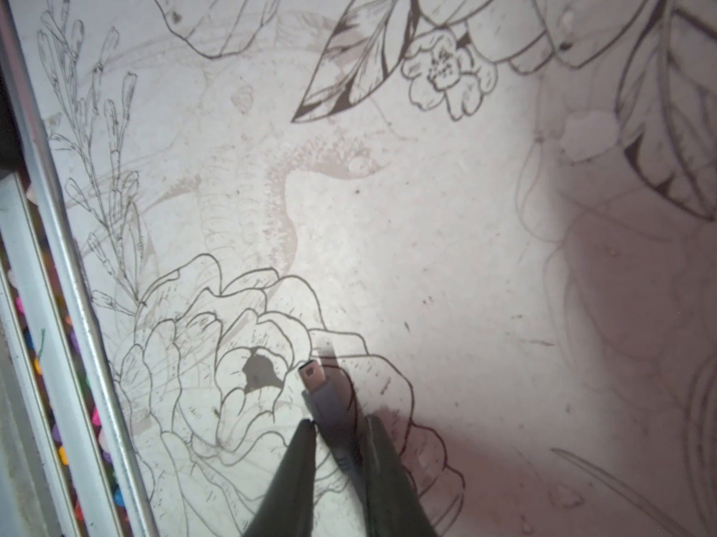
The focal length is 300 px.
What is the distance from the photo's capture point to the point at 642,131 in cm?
7.5

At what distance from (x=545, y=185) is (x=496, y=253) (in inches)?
0.76

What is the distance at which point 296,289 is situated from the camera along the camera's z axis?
0.324 feet

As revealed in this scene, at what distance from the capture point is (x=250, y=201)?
99mm

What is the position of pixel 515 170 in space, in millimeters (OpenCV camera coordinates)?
(40, -24, 81)

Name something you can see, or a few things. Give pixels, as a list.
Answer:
- cable plug (321, 387)

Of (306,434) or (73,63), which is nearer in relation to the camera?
(306,434)

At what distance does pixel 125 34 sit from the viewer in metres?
0.10

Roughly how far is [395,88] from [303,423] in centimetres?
9.4

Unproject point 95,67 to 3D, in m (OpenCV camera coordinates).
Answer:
(-0.102, -0.072, 0.109)

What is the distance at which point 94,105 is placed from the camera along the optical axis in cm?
11.1

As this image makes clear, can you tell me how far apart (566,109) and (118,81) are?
147mm

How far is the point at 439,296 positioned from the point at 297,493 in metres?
0.06

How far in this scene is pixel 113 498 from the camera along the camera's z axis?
131 millimetres

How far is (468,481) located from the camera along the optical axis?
3.63 inches

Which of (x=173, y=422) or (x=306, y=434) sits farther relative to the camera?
(x=173, y=422)

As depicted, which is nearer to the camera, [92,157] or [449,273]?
[449,273]

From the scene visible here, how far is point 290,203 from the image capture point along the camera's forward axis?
0.10 meters
